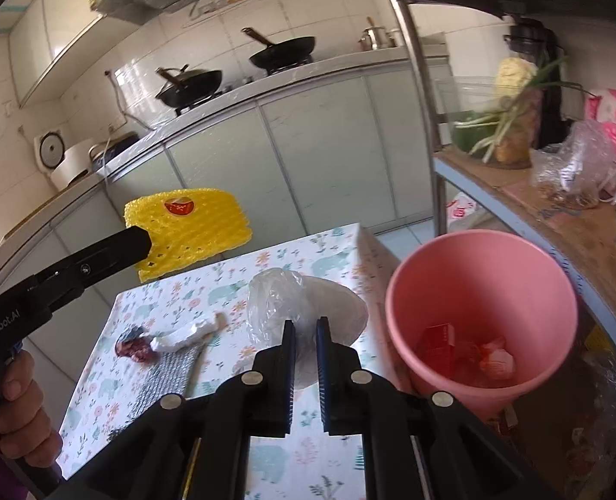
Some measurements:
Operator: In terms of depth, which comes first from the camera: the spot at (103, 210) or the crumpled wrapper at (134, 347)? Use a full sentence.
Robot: Of the spot at (103, 210) and the crumpled wrapper at (134, 347), the lower depth value goes to the crumpled wrapper at (134, 347).
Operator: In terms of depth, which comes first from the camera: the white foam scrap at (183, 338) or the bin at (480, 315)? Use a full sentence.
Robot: Of the white foam scrap at (183, 338) and the bin at (480, 315), the lower depth value goes to the white foam scrap.
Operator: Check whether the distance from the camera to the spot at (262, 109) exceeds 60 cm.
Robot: Yes
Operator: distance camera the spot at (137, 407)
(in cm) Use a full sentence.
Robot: From the viewpoint of this photo, the spot at (137, 407) is 23.5 cm away.
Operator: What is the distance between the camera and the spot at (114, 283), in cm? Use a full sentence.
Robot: The range from the camera to the spot at (114, 283) is 86.8 cm.
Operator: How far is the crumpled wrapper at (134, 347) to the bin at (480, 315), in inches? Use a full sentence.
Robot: distance from the crumpled wrapper at (134, 347) to the bin at (480, 315) is roughly 20.8 in
